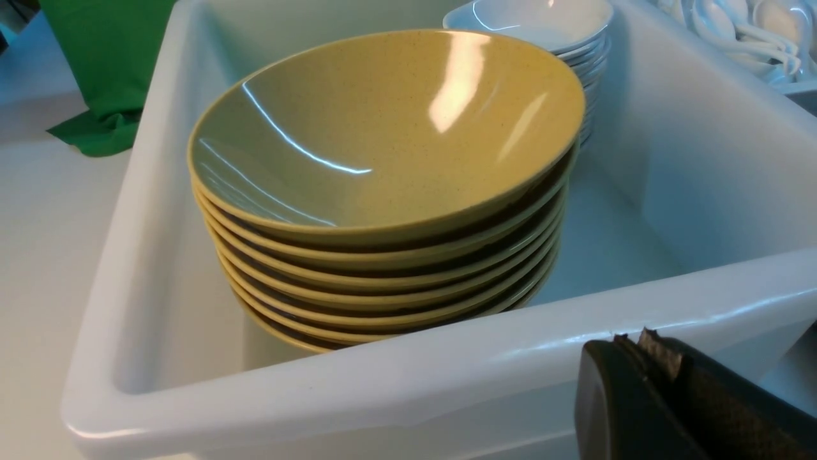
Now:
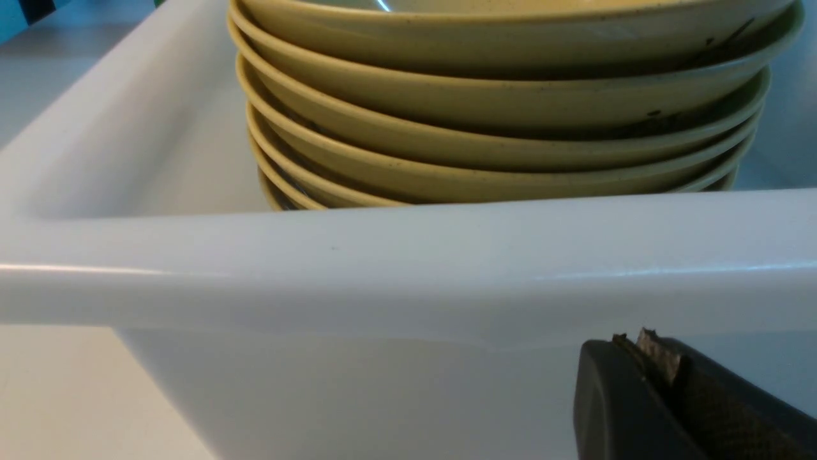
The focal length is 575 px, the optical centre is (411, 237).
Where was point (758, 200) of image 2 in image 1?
[519, 315]
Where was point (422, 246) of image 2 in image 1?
[357, 375]
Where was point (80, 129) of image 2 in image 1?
[121, 304]
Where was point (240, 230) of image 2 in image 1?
[261, 382]
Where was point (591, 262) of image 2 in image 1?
[439, 370]
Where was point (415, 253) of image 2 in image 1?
[354, 380]
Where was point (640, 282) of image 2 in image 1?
[462, 377]
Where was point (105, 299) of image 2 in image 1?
[201, 435]
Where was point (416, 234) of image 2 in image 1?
[353, 367]
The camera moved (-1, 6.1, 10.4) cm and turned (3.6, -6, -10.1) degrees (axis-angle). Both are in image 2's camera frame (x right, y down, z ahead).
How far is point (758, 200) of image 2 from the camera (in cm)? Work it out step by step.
Same point in image 1: (519, 315)
Lens distortion: small
Without the rotation = (519, 315) rotated by (-3.6, 6, 10.1) degrees = (565, 378)
Shift in x = 565 - 758 = -193 px
Pixels from centre = 565 - 411 = 154 px
Depth = (focal length * move right - pixels from centre * move ahead) / shift = (575 * (-1) - 154 * 10.4) / (-193) = (-575 - 1601.6) / (-193) = -2176.6 / (-193) = 11.3 cm
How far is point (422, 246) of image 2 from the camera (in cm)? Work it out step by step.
Same point in image 1: (357, 375)
Lens distortion: small
Without the rotation = (357, 375) rotated by (-3.6, 6, 10.1) degrees = (390, 406)
Shift in y = 406 - 246 = 160 px
Pixels from centre = 406 - 237 = 169 px
Depth = (focal length * move down - pixels from centre * move ahead) / shift = (575 * 6.1 - 169 * 10.4) / 160 = (3507.5 - 1757.6) / 160 = 1749.9 / 160 = 10.9 cm
